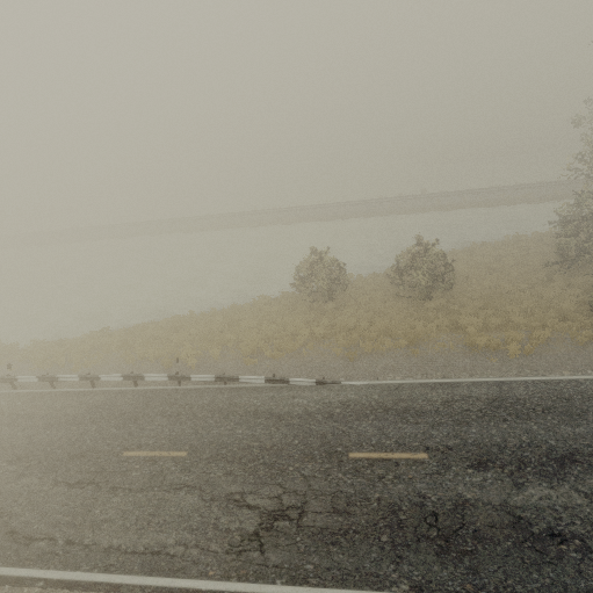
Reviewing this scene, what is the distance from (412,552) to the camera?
328 inches

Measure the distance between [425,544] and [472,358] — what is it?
848 cm

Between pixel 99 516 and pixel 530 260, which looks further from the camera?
pixel 530 260

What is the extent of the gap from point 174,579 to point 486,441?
9.13m

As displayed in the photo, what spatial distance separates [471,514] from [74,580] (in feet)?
32.1

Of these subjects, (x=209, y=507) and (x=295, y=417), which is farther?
(x=295, y=417)

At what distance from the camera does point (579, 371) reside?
13.6 m

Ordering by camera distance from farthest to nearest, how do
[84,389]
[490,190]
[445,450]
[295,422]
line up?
[490,190] > [84,389] > [295,422] > [445,450]

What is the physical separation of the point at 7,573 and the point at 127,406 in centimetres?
606

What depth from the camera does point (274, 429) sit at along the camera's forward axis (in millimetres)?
12245

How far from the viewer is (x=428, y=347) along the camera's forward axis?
635 inches

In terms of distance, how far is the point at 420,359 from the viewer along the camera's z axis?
15.4 meters

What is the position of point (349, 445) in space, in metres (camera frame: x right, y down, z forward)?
(1.64, 4.60, 11.31)

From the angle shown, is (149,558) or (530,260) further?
(530,260)

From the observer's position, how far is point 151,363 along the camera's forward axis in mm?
17446

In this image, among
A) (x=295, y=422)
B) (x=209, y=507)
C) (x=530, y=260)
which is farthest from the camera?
(x=530, y=260)

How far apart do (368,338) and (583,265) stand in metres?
14.1
